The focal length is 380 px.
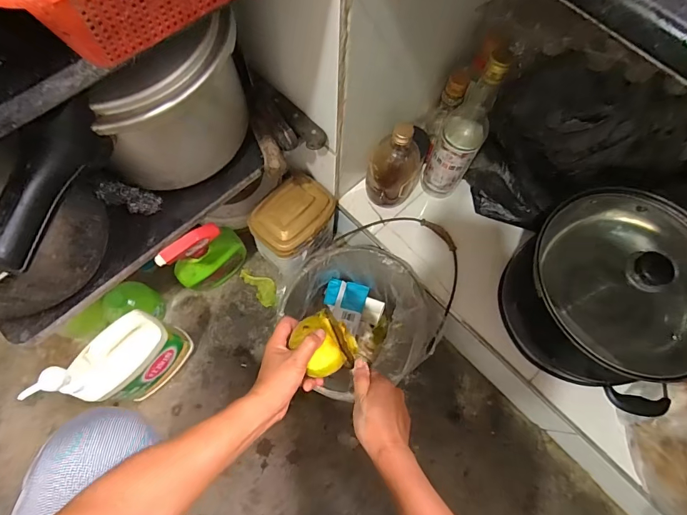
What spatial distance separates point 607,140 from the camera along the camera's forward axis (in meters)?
0.54

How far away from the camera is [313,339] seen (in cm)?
45.8

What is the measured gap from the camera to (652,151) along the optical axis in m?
0.57

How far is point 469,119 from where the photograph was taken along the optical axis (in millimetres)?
567

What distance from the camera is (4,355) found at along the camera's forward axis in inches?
27.29

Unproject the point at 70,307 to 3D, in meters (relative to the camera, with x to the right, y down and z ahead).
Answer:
(-0.338, 0.063, 0.468)

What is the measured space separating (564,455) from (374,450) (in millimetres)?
468

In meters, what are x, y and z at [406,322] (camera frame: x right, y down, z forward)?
(0.103, 0.105, 0.611)

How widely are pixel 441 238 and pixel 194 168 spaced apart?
42.8 cm

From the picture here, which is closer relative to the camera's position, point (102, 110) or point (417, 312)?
point (102, 110)

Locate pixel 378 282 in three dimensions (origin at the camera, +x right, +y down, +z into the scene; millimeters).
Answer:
(65, 45, 690)

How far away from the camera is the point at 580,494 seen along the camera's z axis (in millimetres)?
663

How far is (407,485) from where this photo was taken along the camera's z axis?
386 millimetres

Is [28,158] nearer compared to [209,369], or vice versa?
[28,158]

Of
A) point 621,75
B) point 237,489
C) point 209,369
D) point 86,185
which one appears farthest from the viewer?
point 209,369

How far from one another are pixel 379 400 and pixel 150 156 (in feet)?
1.29

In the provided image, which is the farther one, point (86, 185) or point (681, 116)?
point (681, 116)

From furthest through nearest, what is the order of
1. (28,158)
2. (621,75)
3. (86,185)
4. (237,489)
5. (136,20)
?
(237,489)
(621,75)
(86,185)
(28,158)
(136,20)

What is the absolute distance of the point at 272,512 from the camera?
0.64 meters

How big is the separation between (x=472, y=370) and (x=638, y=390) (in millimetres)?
256

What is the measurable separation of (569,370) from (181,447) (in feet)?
1.78

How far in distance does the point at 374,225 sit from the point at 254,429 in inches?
16.25

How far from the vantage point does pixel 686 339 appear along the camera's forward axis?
513 millimetres
